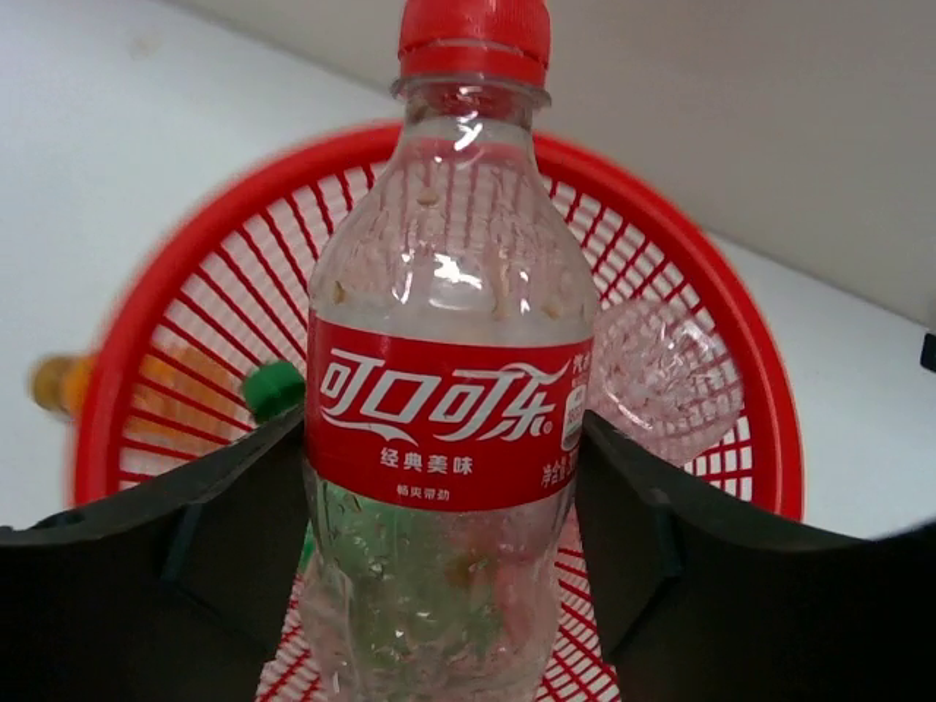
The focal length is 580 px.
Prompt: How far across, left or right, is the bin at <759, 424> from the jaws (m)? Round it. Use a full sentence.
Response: The lateral move that lines the hand up with the bin at <759, 424> is 0.11 metres to the right.

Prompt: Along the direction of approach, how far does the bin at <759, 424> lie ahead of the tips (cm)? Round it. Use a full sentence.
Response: Ignoring sideways offset, the bin at <759, 424> is ahead of the fingertips along the gripper's axis by 3 centimetres.

